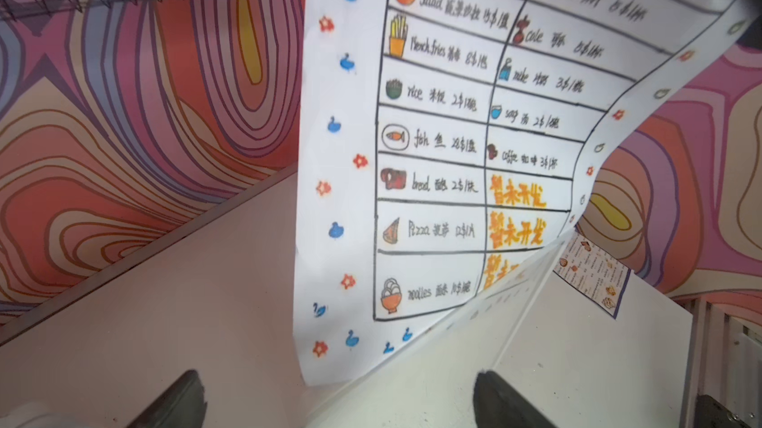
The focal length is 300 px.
Viewed through the wrist-mounted camera, the white menu at (431, 137) is displaced vertically from the gripper's boresight by 2 inches up.
Along where the gripper points, the separation between its tips and the white menu at (431, 137) is 3 inches.
